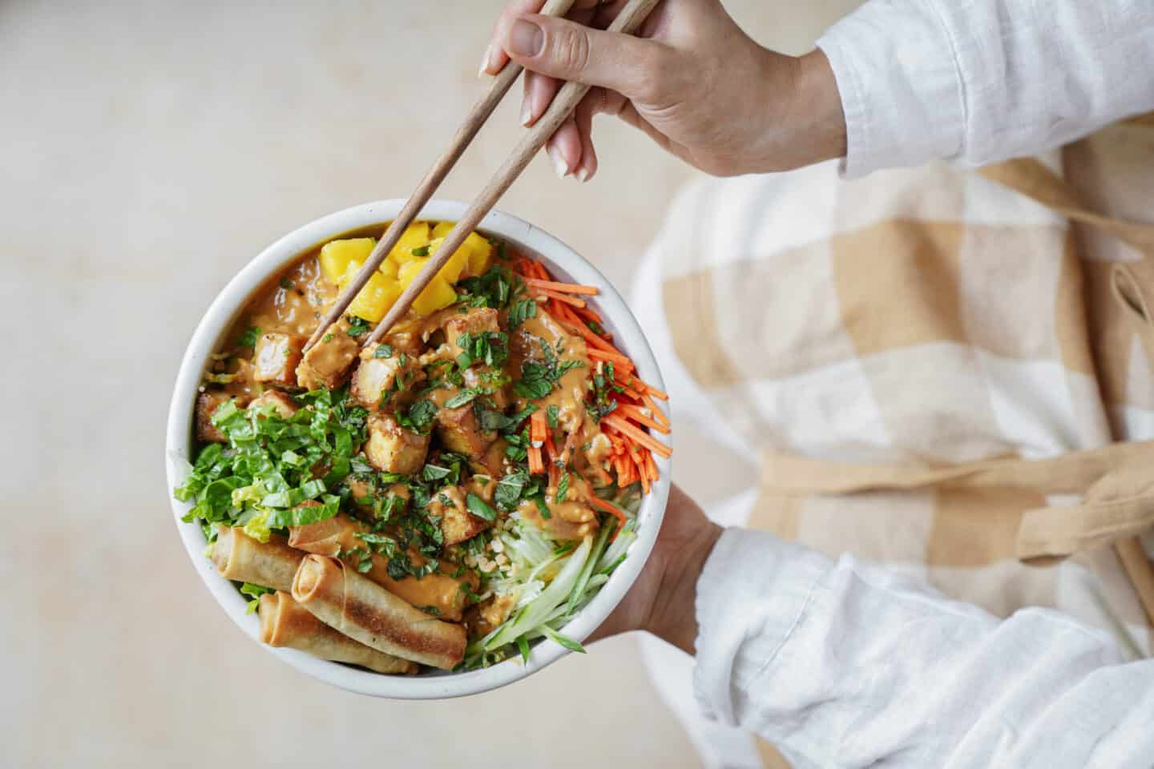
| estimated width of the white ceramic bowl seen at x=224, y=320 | 20 cm |
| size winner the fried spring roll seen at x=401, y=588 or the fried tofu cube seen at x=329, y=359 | the fried spring roll |
